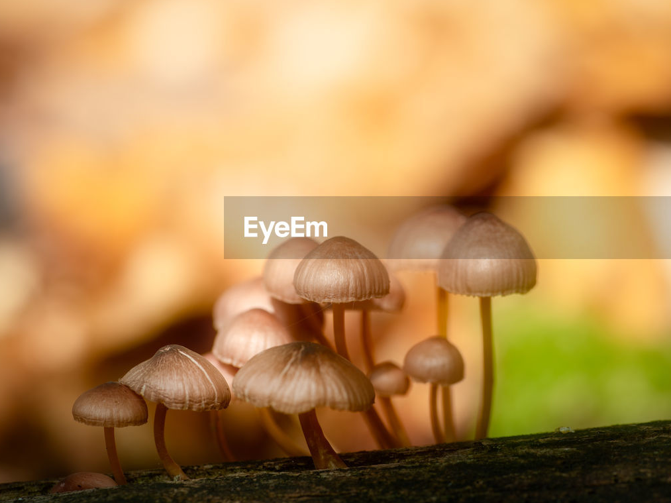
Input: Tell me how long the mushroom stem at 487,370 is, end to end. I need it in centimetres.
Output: 2.7 centimetres
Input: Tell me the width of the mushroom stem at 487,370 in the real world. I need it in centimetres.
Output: 0.2 centimetres
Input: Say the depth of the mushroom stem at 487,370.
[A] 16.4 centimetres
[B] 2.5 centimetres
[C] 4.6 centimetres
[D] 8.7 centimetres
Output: A
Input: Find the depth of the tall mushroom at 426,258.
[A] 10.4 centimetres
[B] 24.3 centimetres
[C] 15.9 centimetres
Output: C
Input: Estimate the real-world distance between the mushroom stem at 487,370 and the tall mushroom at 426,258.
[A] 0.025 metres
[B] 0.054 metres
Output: A
